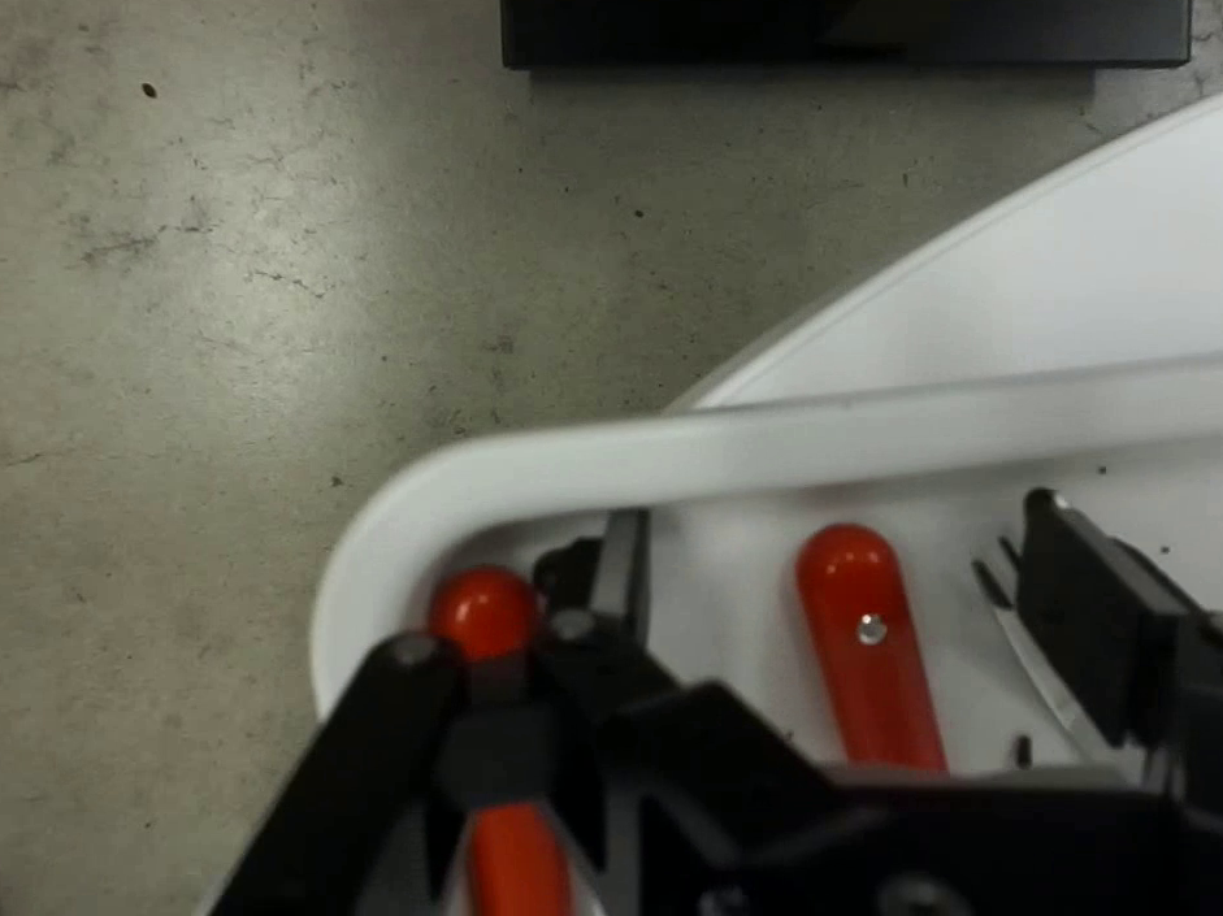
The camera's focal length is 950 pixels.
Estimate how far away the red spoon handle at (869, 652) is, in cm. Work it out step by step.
Actual size: about 1.6 cm
Edges: (820, 664), (916, 641)
Size in the image = sqrt((916 - 820)^2 + (664 - 641)^2) = 99 px
Distance from the camera = focal length * actual size / size in the image = 950 * 1.6 / 99 = 15.4 cm
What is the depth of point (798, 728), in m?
0.165
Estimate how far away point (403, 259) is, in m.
0.861
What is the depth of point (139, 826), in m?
0.888
